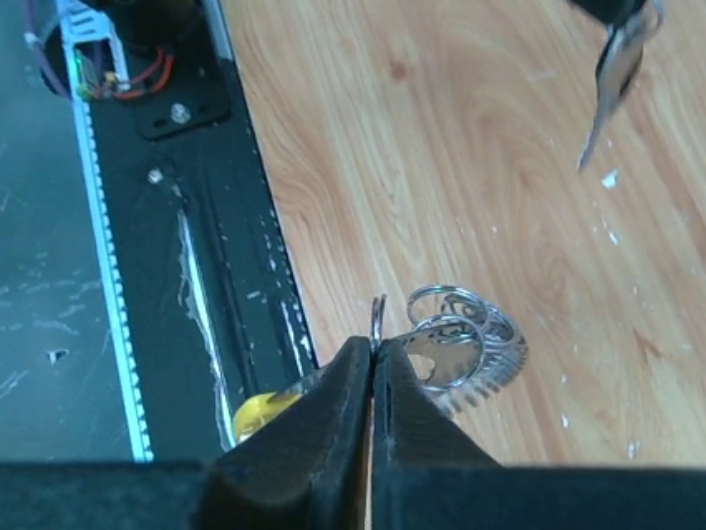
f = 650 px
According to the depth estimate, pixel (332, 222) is 45 cm from the camera.
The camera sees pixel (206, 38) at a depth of 51 cm.
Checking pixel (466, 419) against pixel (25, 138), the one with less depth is pixel (466, 419).
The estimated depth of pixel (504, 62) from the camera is 47 cm.
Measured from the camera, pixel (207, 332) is 44 cm away.
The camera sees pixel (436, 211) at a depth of 44 cm.
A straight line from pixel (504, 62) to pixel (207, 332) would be 29 cm long.
